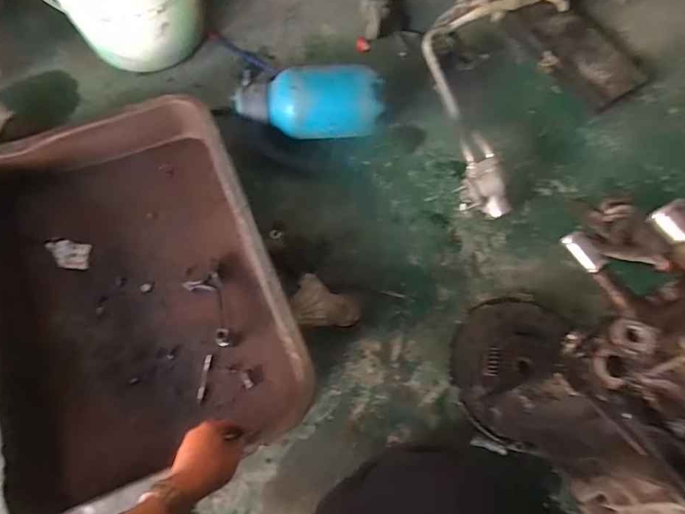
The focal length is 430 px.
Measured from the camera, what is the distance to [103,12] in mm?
808

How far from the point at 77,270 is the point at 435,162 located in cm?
70.2

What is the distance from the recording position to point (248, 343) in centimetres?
71.7

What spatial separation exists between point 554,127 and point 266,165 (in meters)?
0.592

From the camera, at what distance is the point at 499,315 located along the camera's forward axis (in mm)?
706

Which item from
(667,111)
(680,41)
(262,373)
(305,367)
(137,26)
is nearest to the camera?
(305,367)

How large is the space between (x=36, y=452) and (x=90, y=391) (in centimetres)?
10.5

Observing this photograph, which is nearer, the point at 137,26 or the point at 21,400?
the point at 21,400

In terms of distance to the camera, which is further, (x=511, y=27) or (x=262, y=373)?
(x=511, y=27)

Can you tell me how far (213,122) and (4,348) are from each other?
0.495 meters

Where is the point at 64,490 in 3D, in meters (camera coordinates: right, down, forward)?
(-0.400, 0.336, 0.628)

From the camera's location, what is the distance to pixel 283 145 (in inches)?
32.92

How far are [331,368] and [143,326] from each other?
32.7 centimetres

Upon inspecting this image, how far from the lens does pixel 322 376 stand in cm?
71.2

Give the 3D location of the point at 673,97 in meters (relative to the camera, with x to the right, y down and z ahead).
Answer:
(0.702, -0.339, 0.916)

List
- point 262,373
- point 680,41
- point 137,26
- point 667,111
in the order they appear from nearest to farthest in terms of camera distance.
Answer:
point 262,373 < point 137,26 < point 667,111 < point 680,41

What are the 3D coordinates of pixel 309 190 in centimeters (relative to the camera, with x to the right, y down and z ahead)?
(-6.5, -13.3, 86.4)

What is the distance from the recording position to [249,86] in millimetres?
811

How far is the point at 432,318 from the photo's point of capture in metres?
0.737

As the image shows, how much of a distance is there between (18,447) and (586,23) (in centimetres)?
134.1

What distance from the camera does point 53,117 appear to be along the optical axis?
868mm

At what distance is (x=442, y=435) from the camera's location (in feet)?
2.210

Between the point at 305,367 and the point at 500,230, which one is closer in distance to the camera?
the point at 305,367
